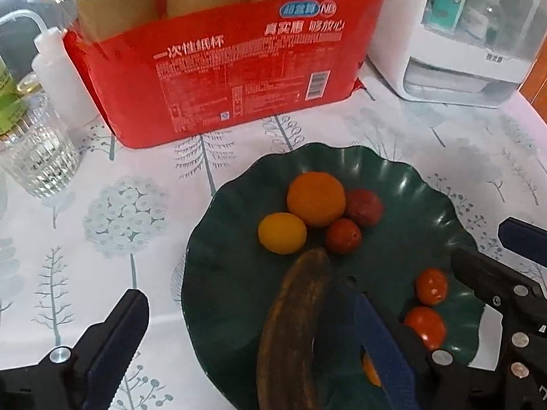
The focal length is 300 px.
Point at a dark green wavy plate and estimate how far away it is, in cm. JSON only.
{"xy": [422, 196], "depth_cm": 24.1}
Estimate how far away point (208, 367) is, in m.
0.176
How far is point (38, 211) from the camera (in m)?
0.270
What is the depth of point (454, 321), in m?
0.189
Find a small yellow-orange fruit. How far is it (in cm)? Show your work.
Pixel: (282, 233)
Endpoints: (257, 233), (307, 233)
Apparent size = 307 − 257 = 50 px
Real size ≈ 3.6 cm
Depth = focal length × real size ÷ apparent size = 300 × 3.6 ÷ 50 = 21.6 cm
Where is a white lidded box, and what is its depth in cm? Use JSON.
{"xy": [472, 18], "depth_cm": 22.6}
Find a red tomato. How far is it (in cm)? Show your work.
Pixel: (344, 235)
Endpoints: (343, 218), (343, 254)
Apparent size = 254 − 218 = 36 px
Real size ≈ 2.7 cm
Depth = focal length × real size ÷ apparent size = 300 × 2.7 ÷ 36 = 22.5 cm
